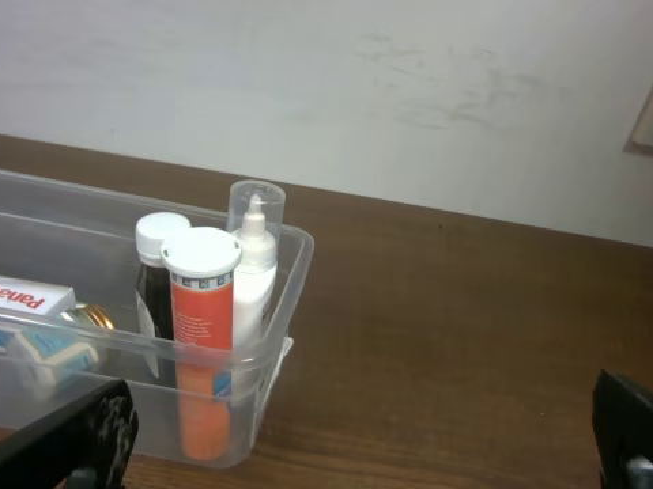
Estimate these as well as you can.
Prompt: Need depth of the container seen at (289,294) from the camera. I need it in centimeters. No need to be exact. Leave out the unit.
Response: 25

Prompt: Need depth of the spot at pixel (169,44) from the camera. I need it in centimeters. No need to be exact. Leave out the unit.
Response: 55

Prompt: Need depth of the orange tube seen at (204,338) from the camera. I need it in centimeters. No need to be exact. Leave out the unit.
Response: 21

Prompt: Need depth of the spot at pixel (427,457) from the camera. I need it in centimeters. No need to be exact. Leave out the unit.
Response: 28

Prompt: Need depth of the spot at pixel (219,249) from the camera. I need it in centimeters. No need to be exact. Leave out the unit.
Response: 20

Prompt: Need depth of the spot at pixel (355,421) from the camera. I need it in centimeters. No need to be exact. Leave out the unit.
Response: 30

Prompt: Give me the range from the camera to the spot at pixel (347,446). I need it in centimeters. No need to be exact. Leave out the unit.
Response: 28

